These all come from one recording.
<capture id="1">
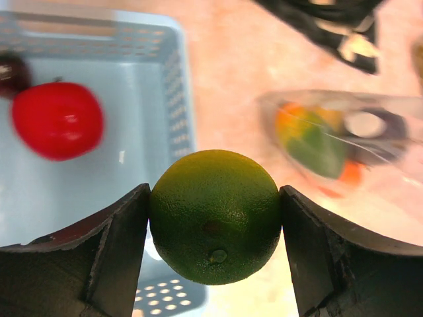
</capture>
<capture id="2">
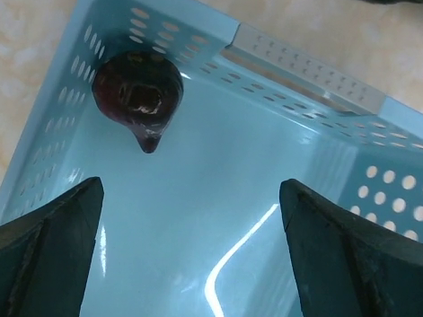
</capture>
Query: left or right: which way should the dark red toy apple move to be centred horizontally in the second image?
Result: right
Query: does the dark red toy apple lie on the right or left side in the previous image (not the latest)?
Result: left
